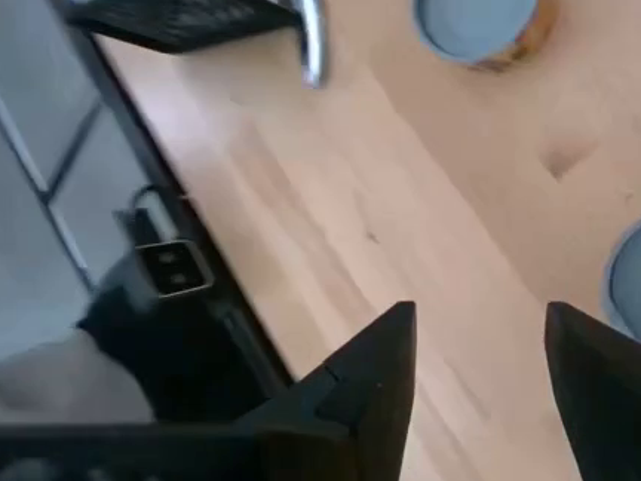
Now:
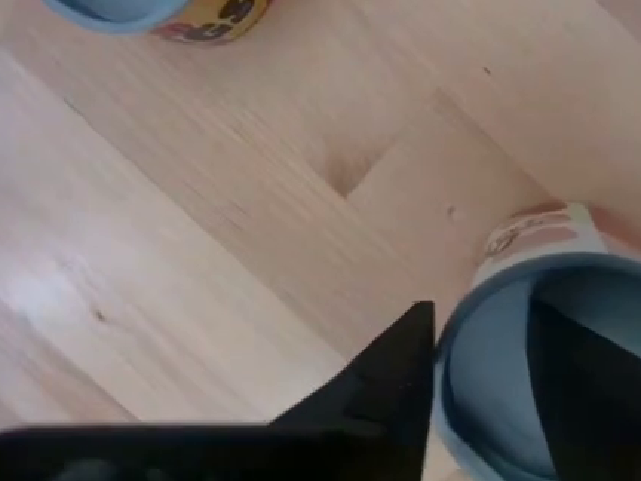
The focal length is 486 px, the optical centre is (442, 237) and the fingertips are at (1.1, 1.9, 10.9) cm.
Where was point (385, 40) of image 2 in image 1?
[604, 82]
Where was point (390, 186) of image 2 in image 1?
[588, 174]
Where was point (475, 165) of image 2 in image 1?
out of view
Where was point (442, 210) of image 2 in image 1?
[622, 195]
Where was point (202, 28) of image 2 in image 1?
[496, 63]
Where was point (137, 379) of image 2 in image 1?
[381, 283]
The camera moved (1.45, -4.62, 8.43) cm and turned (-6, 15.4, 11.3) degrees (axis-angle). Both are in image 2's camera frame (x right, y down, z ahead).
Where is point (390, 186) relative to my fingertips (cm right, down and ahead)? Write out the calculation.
In image 1: (588, 174)
Lens distortion: small
Corrected for the turn = (588, 174) rotated by (6, -15.4, -11.3) degrees = (436, 110)
Parallax in y = 110 - 186 = -76 px
Pixels from centre = 110 - 237 = -127 px
Depth = (focal length · move down - pixels from centre · move ahead) / parallax = (486 · (-4.62) - (-127) · 8.43) / (-76) = (-2245.32 - (-1070.61)) / (-76) = -1174.71 / (-76) = 15.5 cm
Right of the camera = (x - centre x) · depth / focal length = (390 - 442) · 15.5 / 486 = -1.7 cm
Down from the camera = (y - centre y) · depth / focal length = (186 - 237) · 15.5 / 486 = -1.6 cm
Offset = (right, down, depth) - fingertips = (-1.7, -1.6, 15.5) - (1.1, 1.9, 10.9) = (-2.8, -3.5, 4.6) cm
Between the fingers? no
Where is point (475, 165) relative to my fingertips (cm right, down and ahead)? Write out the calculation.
In image 1: out of view, so can't triangulate
Depth ≈ 15.1 cm
Right of the camera = (x - centre x) · depth / focal length = (475 - 442) · 15.1 / 486 = 1.0 cm
Down from the camera = (y - centre y) · depth / focal length = (165 - 237) · 15.1 / 486 = -2.2 cm
Offset = (right, down, depth) - fingertips = (1.0, -2.2, 15.1) - (1.1, 1.9, 10.9) = (-0.1, -4.1, 4.2) cm
Between the fingers? no
